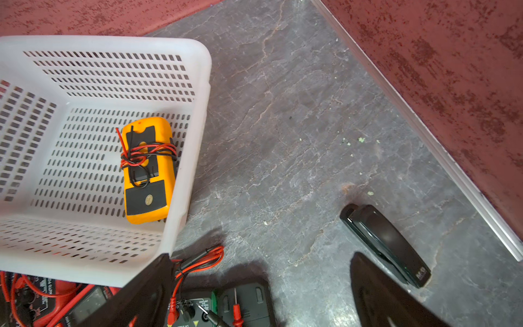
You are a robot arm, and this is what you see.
To be level with the yellow multimeter at pixel (147,170), the gripper must still advance 15 cm.
To be level with the white perforated basket at pixel (203,84), the gripper must still advance 16 cm.
Measured against the claw, the yellow multimeter at pixel (147,170) lies left.
Relative to the jaws, the side-to-side position of the white perforated basket at pixel (203,84) is 7 cm to the left.
